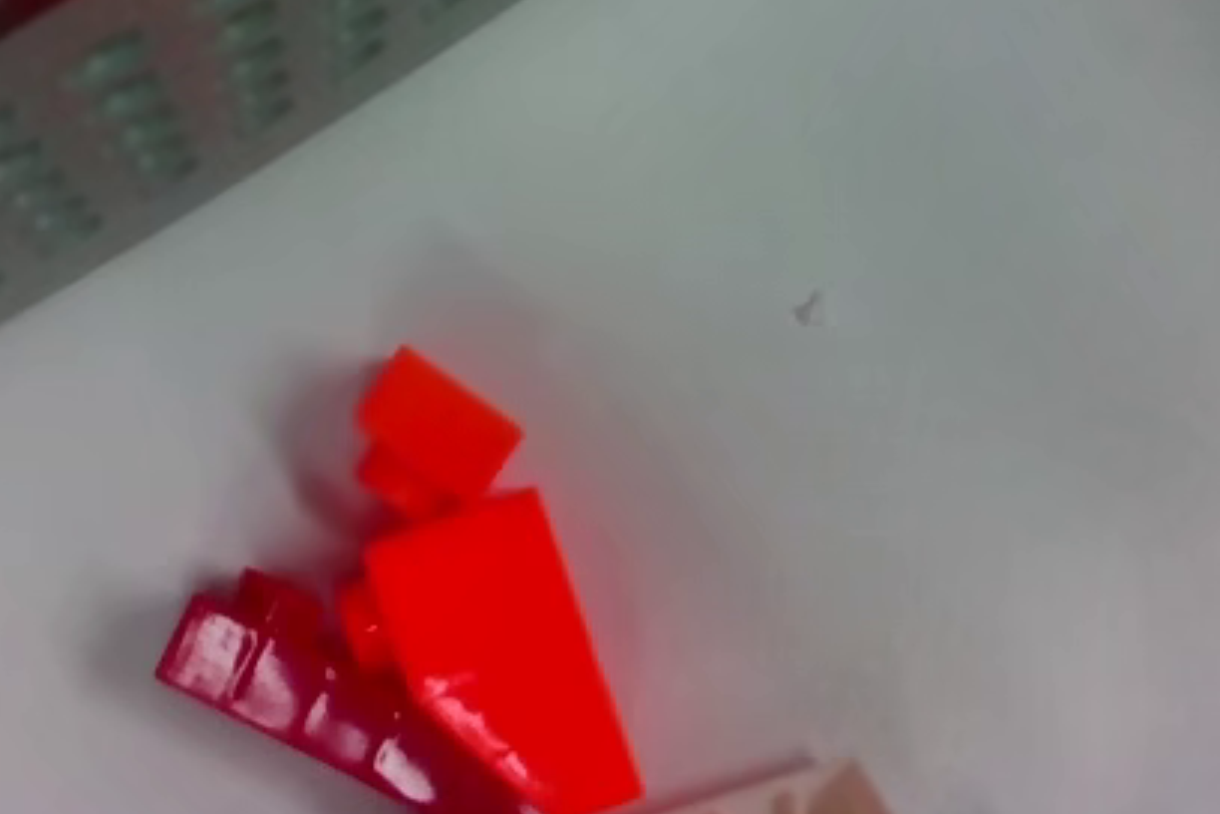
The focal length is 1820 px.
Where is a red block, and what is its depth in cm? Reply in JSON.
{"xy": [470, 591], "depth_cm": 18.2}
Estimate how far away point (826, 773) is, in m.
0.192
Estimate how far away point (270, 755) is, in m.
0.193
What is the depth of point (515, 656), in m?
0.182
